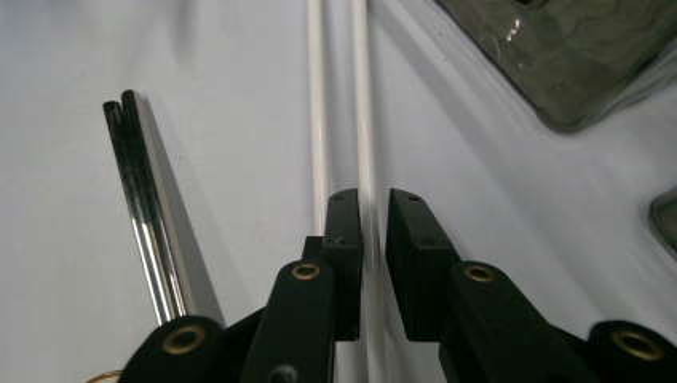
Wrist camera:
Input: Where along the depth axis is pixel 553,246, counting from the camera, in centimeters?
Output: Around 11.3 centimeters.
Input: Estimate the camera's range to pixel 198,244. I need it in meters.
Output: Around 0.125 meters.
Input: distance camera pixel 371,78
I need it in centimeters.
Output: Around 14.7 centimeters.
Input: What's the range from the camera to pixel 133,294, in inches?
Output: Around 4.7 inches.
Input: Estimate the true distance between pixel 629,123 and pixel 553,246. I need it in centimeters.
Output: Around 6.0 centimeters.
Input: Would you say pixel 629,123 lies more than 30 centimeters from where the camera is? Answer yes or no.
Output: No.
